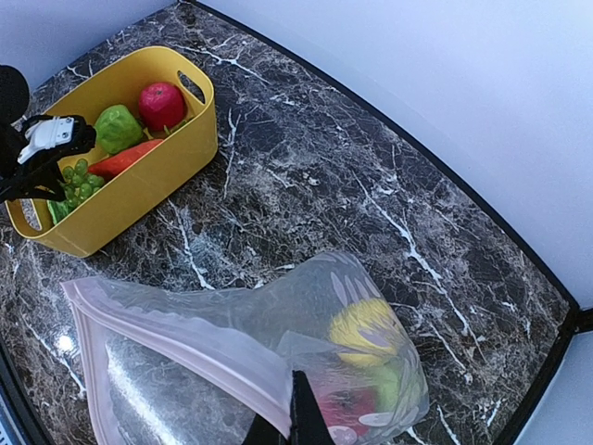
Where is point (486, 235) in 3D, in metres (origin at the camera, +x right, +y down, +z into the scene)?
(0.301, 0.018, 0.415)

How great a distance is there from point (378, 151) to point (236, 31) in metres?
0.418

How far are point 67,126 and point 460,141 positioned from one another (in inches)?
20.94

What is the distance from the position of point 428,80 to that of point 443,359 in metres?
0.388

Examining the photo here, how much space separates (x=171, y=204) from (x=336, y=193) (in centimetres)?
23.3

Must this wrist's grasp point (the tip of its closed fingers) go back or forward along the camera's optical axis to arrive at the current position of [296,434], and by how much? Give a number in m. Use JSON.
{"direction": "back", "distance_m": 0.033}

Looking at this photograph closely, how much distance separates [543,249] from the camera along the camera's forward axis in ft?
1.288

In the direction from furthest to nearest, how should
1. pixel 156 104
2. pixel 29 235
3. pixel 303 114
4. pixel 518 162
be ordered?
1. pixel 303 114
2. pixel 156 104
3. pixel 518 162
4. pixel 29 235

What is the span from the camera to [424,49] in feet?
1.222

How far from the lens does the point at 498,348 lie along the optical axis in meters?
0.348

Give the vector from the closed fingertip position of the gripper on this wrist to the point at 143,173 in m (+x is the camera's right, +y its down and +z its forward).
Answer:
(-0.169, -0.109, 0.248)

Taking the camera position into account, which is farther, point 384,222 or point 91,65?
point 91,65

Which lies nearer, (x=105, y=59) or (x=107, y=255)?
(x=107, y=255)

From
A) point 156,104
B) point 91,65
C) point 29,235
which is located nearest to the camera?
point 29,235

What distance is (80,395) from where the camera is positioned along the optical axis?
0.314m

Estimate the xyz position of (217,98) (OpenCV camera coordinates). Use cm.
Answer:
(-12.1, -21.4, 51.1)

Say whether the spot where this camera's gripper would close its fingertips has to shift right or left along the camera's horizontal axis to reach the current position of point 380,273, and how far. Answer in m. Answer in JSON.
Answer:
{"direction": "right", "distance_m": 0.118}

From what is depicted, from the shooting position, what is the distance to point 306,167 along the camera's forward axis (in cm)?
45.4

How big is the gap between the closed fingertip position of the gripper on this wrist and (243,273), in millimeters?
302

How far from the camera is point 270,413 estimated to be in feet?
0.223

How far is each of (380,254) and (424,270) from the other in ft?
0.217

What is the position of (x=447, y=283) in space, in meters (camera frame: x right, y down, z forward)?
(0.215, 0.081, 0.386)

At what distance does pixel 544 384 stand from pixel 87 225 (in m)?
0.677

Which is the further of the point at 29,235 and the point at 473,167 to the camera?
the point at 473,167

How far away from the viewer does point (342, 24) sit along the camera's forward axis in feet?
1.475

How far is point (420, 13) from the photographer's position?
0.336 metres

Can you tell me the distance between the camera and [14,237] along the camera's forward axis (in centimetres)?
40.1
